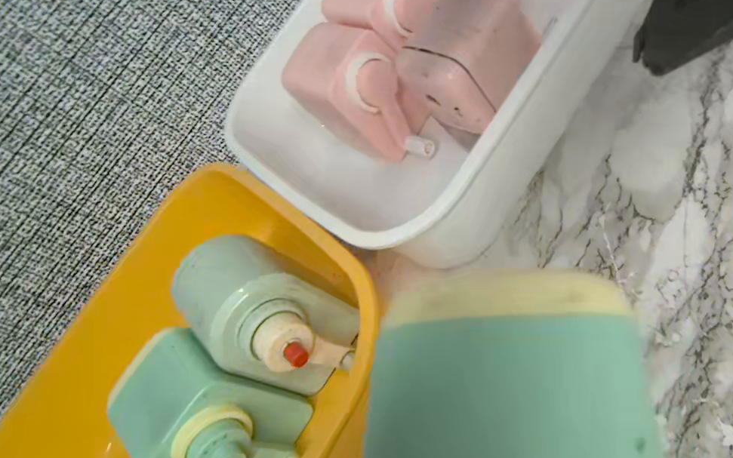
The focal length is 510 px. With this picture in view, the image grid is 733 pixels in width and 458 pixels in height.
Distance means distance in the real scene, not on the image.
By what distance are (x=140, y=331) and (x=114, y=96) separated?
0.682ft

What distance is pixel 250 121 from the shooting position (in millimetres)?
411

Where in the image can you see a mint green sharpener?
(506, 388)

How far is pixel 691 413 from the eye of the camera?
18.5 cm

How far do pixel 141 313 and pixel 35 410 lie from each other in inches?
3.31

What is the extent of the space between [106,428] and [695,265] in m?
0.412

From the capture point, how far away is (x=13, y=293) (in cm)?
53.4

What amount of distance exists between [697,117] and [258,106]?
12.23 inches

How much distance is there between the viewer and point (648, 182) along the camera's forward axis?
23.4 cm

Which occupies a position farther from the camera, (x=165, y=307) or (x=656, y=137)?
(x=165, y=307)

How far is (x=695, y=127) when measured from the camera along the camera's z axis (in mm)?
228

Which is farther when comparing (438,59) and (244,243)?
(244,243)

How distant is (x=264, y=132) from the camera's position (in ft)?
1.378

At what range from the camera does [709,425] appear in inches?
7.05

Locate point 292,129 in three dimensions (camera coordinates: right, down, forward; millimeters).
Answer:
(-53, -74, 435)

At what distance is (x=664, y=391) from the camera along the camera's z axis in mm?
195

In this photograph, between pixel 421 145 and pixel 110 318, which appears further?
pixel 110 318

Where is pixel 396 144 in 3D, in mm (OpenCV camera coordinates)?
(24, -54, 356)
